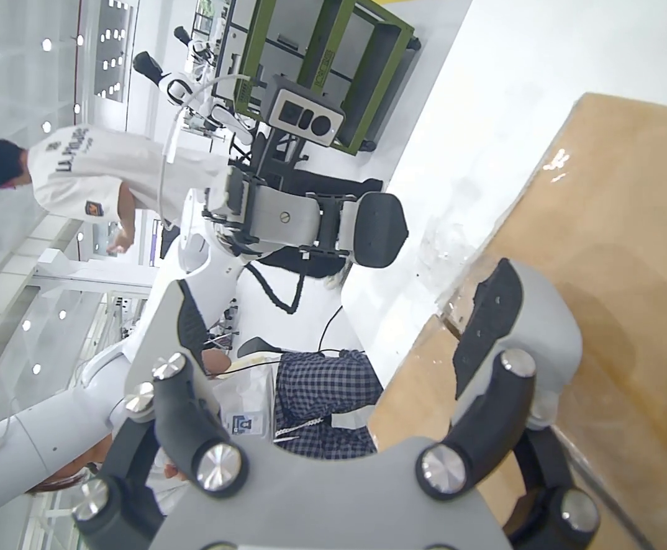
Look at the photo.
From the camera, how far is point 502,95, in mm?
312
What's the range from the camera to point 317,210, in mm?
237
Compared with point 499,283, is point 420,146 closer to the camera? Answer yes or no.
No
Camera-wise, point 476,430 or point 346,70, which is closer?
point 476,430
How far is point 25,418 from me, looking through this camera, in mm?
317
